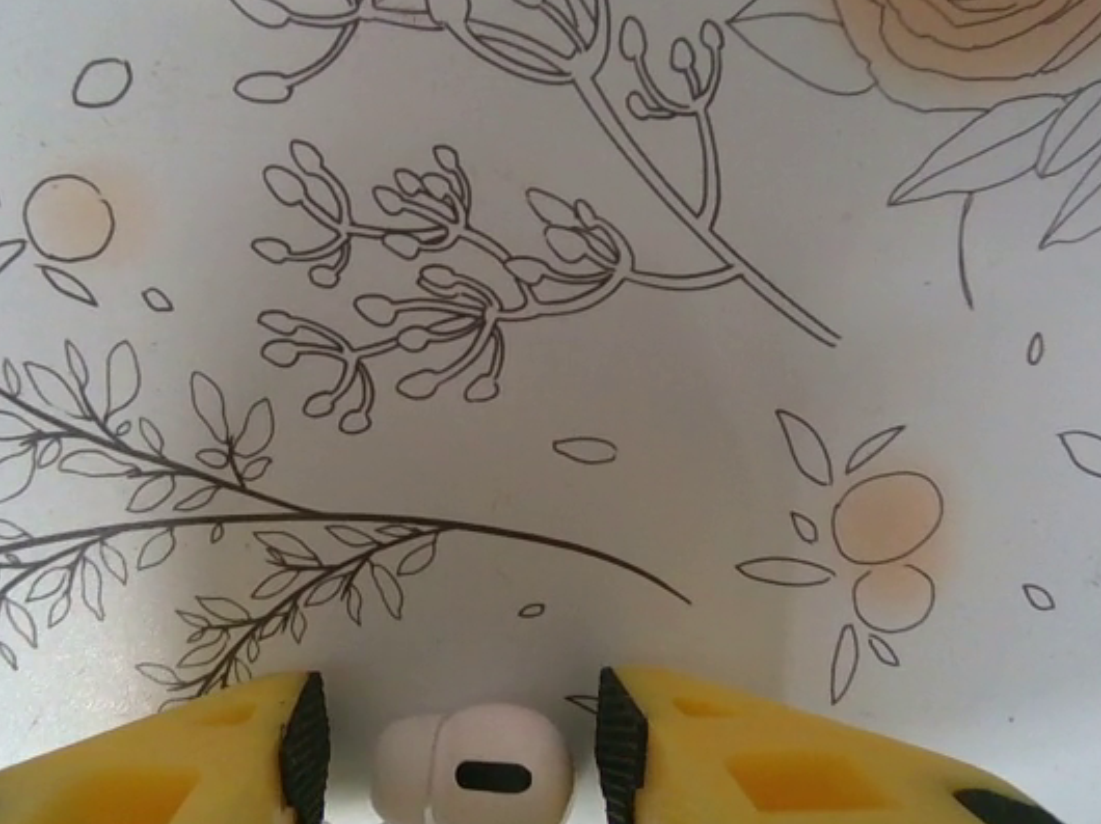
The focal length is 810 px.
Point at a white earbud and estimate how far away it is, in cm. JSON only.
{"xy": [478, 773], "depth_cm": 8.7}
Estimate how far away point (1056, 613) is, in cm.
9.4
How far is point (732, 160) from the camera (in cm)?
8.2
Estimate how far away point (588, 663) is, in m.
0.09
